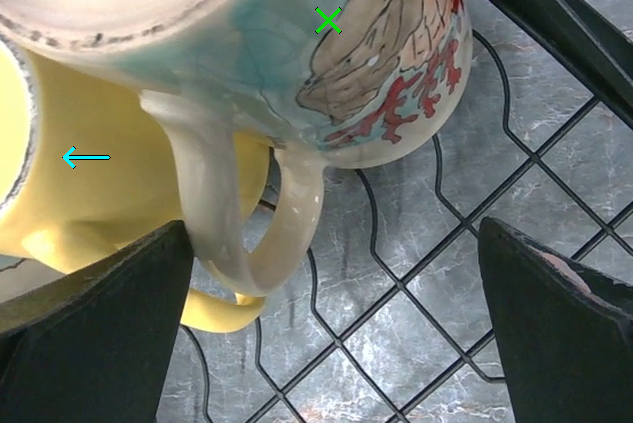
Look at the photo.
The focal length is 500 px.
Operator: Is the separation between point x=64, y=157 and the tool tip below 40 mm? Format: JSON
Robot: {"answer": false}
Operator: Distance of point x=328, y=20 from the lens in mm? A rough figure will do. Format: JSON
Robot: {"answer_mm": 79}
